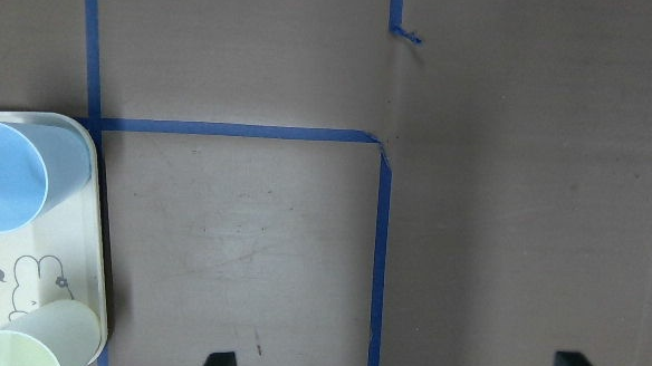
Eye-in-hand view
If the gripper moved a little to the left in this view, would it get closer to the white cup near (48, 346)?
yes
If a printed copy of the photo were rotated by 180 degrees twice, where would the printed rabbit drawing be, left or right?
left
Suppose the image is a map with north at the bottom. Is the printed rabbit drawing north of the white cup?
no
